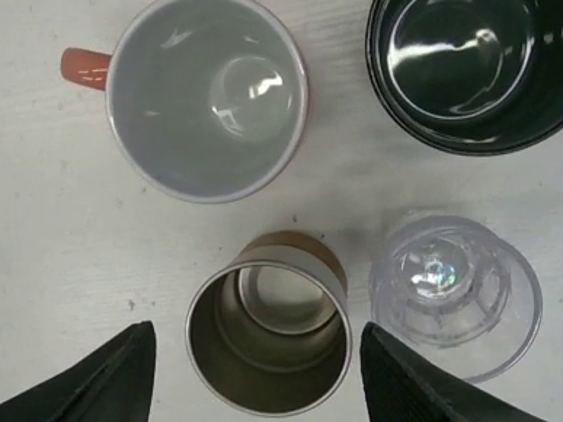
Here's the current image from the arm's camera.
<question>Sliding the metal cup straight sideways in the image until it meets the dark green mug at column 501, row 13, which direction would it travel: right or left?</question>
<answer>right</answer>
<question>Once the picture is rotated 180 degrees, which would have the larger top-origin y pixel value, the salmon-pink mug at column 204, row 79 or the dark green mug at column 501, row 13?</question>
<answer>the dark green mug</answer>
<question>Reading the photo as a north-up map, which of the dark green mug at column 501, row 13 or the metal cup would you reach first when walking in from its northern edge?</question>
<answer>the dark green mug</answer>
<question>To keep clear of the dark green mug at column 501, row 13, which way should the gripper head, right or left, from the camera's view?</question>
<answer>left</answer>
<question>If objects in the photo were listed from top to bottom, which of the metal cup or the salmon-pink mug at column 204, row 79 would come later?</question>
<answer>the metal cup</answer>
